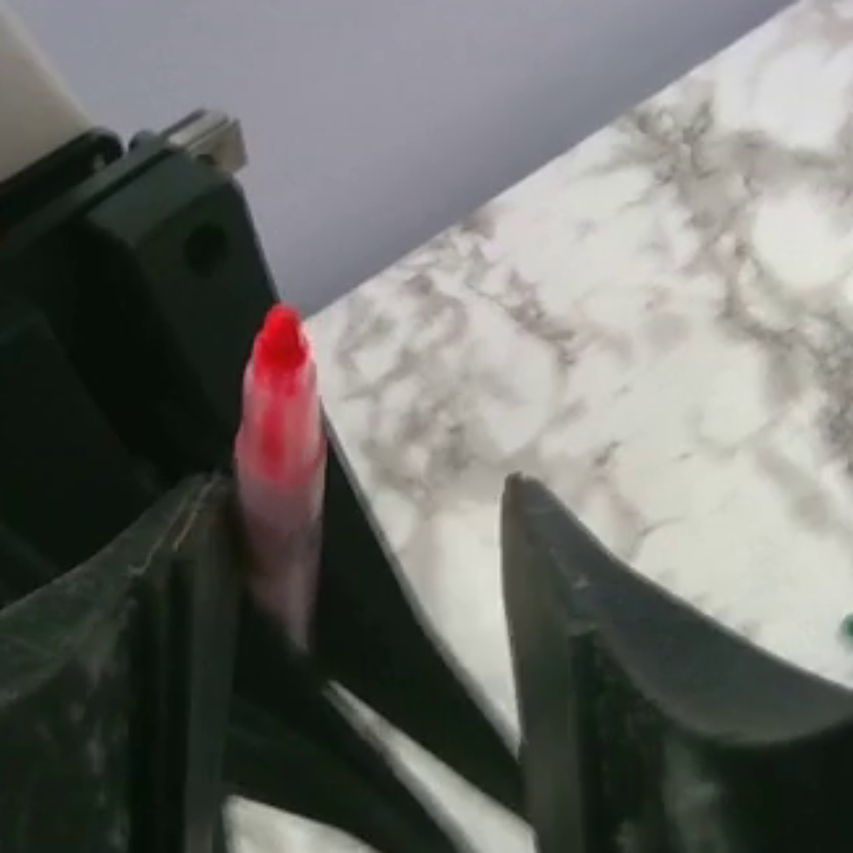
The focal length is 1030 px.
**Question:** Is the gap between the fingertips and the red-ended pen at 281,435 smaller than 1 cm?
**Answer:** no

